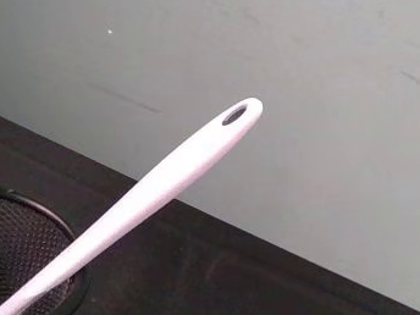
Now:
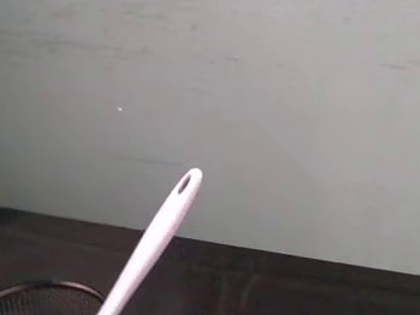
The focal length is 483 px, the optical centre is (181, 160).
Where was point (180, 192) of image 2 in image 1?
[225, 123]
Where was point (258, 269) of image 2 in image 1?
[226, 245]
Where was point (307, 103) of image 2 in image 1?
[309, 87]
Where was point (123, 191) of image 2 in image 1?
[85, 121]
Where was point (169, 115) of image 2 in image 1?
[160, 54]
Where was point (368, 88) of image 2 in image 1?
[376, 92]
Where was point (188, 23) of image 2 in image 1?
out of view
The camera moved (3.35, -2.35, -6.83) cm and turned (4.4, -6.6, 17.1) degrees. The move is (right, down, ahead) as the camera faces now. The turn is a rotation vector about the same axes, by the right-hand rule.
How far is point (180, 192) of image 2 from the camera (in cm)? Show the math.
Same point in image 1: (225, 123)
Lens distortion: small
With the camera's turn undone = (225, 123) rotated by (-4.4, 6.6, -17.1) degrees = (273, 140)
Shift in x = 273 − 180 = 93 px
Pixels from centre = 273 − 181 = 92 px
Depth = (focal length × move right − pixels from centre × move ahead) ÷ shift = (483 × 3.35 − 92 × (-6.83)) ÷ 93 = (1618.05 − (-628.36)) ÷ 93 = 2246.41 ÷ 93 = 24.2 cm
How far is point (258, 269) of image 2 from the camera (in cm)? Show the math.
Same point in image 1: (226, 245)
Lens distortion: small
With the camera's turn undone = (226, 245) rotated by (-4.4, 6.6, -17.1) degrees = (313, 259)
Shift in x = 313 − 258 = 55 px
Pixels from centre = 313 − 181 = 132 px
Depth = (focal length × move right − pixels from centre × move ahead) ÷ shift = (483 × 3.35 − 132 × (-6.83)) ÷ 55 = (1618.05 − (-901.56)) ÷ 55 = 2519.61 ÷ 55 = 45.8 cm
